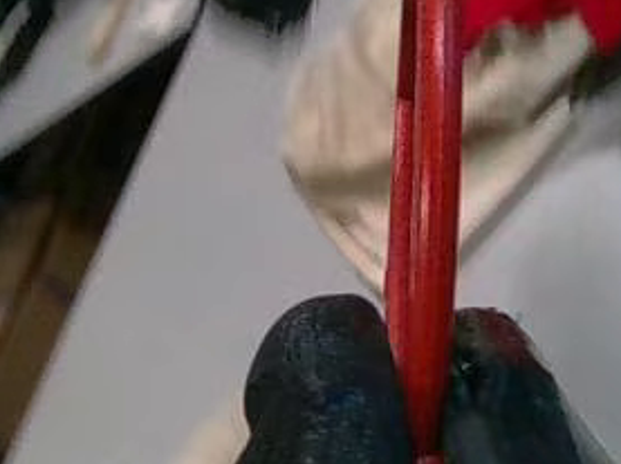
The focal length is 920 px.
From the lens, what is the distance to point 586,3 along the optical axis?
383 millimetres

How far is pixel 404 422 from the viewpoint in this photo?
7.0 centimetres

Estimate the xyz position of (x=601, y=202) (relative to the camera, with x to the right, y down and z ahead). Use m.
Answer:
(0.120, -0.012, 0.372)

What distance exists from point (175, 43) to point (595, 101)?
1.982 ft

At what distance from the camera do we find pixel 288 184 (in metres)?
0.582

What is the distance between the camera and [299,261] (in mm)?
528

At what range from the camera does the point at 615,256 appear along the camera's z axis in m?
0.354

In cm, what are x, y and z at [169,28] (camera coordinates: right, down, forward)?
(-14.3, -20.5, 92.7)

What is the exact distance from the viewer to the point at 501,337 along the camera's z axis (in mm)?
78

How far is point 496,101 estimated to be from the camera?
41.6 centimetres

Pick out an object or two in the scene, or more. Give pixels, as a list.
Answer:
- red hanger (431,137)

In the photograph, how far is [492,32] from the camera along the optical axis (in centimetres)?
41.2
